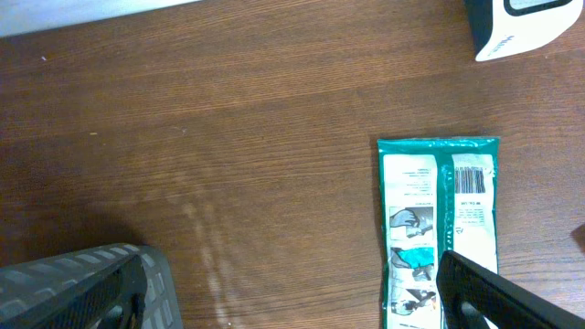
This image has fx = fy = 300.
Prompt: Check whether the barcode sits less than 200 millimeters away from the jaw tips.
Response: No

